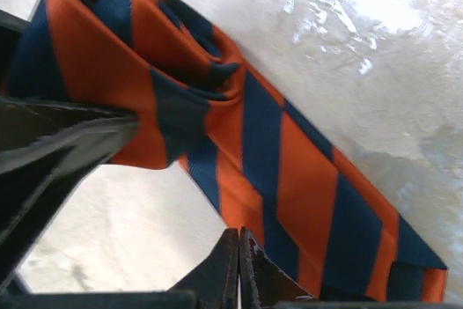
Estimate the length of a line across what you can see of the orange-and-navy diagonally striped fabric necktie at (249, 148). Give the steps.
Physical size ≈ 15.5 cm
Endpoints: (37, 10), (444, 276)
Apparent size = sqrt((444 - 37)^2 + (276 - 10)^2) = 486 px
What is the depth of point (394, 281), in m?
0.128
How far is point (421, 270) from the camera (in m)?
0.127
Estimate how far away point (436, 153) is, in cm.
12.2
